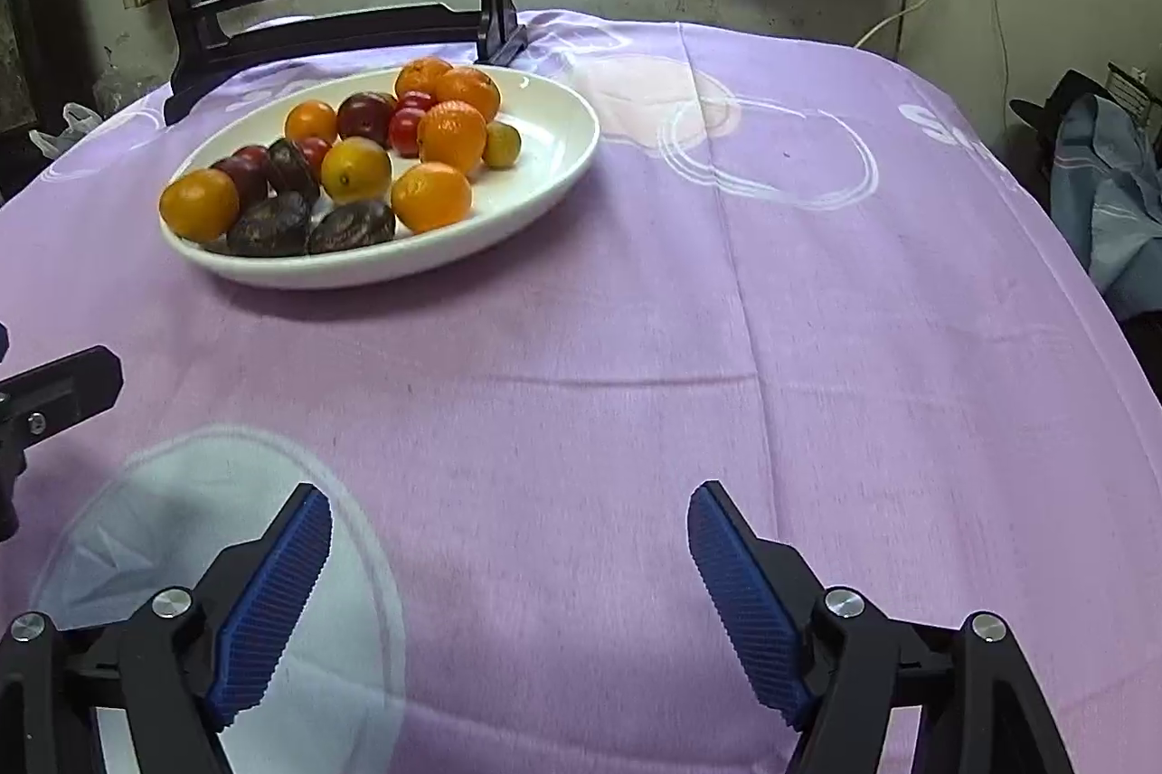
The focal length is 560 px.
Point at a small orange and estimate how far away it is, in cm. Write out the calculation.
Pixel: (429, 194)
Edge pixels: (391, 207), (469, 184)
Size in pixels = √((469 − 391)² + (207 − 184)²) = 81 px
Physical size ≈ 3.7 cm
Distance from the camera = focal length × physical size ÷ size in pixels = 560 × 3.7 ÷ 81 = 25.6 cm
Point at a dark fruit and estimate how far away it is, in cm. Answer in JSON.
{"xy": [364, 223], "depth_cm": 23.1}
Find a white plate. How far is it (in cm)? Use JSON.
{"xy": [555, 121], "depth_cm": 32.3}
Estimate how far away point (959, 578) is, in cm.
12.6
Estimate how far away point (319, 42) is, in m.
0.47
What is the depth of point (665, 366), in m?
0.20
